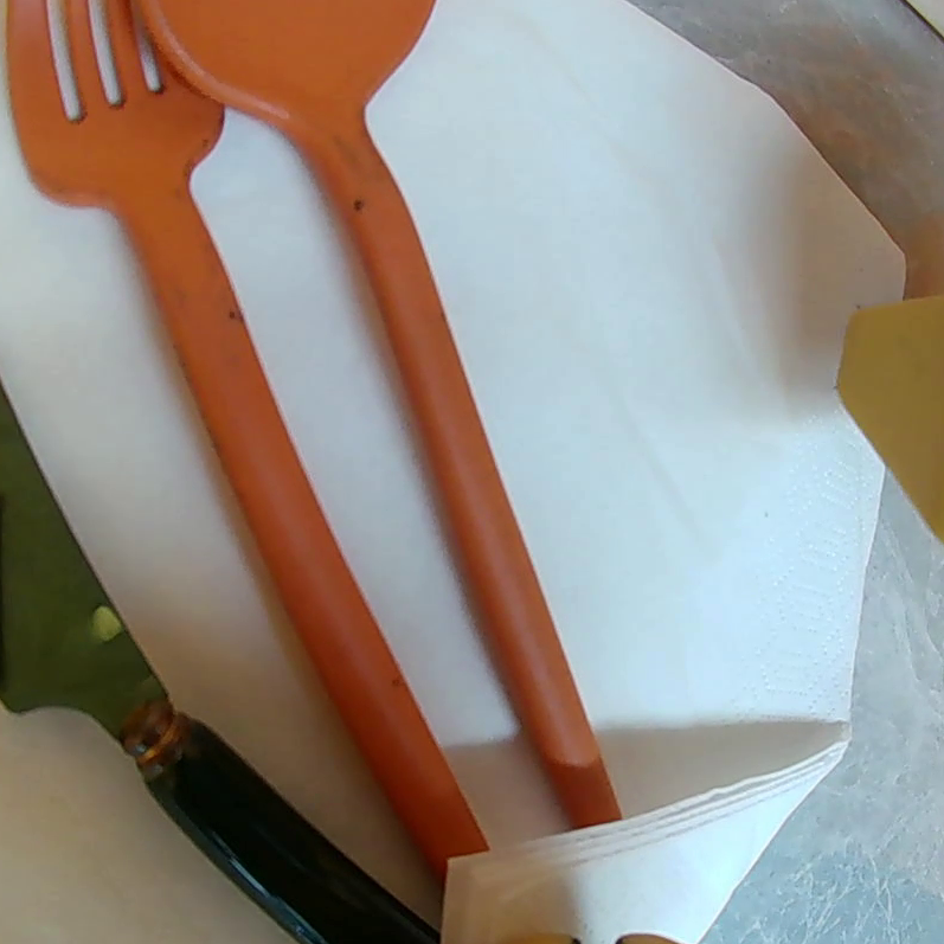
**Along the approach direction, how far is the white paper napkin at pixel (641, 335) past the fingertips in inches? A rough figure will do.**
2 inches

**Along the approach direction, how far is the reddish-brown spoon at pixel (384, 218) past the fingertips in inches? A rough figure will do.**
1 inch

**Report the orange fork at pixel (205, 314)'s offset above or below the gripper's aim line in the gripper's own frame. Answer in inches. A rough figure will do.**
3 inches up

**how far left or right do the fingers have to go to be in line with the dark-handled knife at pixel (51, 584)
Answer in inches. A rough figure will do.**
2 inches to the left

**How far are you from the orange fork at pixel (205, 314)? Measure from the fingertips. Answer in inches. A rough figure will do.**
3 inches

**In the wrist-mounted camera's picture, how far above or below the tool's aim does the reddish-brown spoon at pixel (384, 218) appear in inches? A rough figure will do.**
3 inches up

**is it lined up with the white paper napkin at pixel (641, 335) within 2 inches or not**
No

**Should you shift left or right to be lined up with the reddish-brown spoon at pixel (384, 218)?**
Left

